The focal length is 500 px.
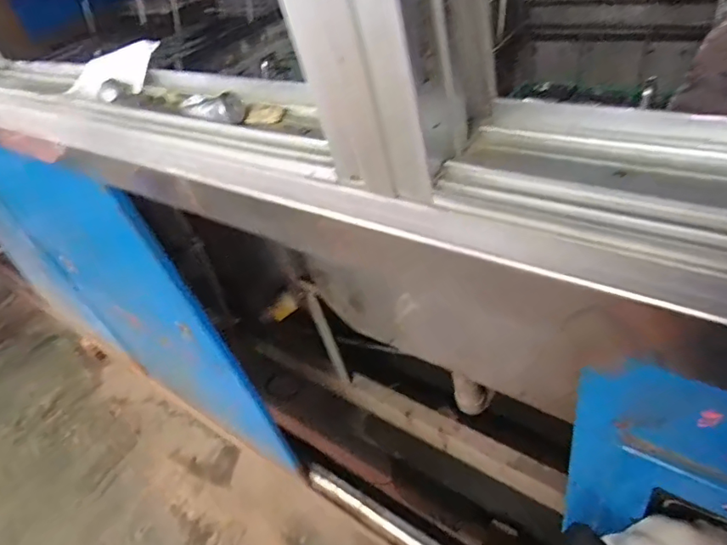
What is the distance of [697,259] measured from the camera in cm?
22.3

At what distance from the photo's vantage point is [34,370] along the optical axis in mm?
2120

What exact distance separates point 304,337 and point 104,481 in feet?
2.793

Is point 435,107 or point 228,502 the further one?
point 228,502

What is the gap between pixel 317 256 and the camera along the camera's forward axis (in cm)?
115.5

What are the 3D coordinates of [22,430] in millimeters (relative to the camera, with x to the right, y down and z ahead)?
(-1300, 604, 1932)

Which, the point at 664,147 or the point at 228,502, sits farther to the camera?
the point at 228,502

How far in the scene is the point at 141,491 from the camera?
1606 mm

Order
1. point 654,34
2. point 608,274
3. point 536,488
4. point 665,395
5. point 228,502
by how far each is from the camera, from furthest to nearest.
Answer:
1. point 228,502
2. point 654,34
3. point 536,488
4. point 665,395
5. point 608,274

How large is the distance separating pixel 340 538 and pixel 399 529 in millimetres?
359

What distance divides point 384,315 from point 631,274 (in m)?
0.885

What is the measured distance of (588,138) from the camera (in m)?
0.288

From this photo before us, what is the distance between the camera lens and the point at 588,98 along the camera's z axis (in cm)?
136.7

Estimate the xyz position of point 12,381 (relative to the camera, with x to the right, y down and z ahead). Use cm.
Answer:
(-144.9, 45.1, 209.2)

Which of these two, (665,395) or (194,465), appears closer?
(665,395)

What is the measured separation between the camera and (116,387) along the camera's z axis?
6.532 feet

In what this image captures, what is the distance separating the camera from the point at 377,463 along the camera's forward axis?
1.572 meters

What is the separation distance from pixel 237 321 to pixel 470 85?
1.322m

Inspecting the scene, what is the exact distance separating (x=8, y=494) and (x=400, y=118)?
2.102 metres

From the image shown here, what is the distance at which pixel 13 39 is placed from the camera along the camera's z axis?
1.037m

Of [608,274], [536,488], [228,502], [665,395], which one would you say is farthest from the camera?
[228,502]

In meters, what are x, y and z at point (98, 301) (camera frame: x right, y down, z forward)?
(-0.709, 0.078, 1.348)

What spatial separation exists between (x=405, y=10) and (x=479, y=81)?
10.1 cm
